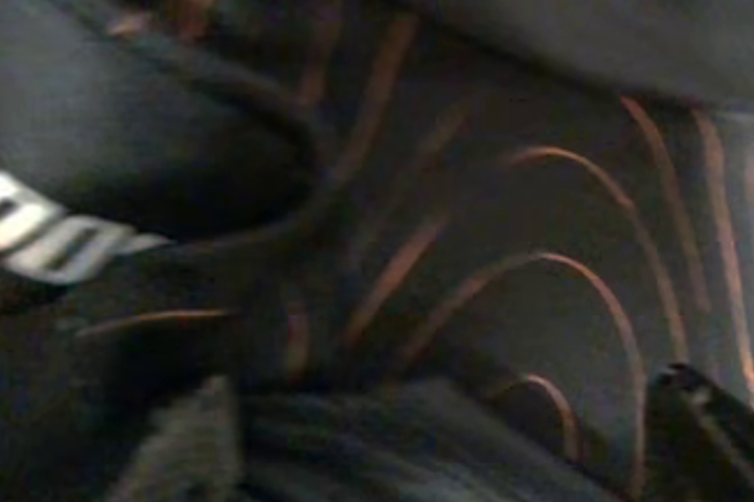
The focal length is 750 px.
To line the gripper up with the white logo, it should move 40 mm to the left and 26 mm up.
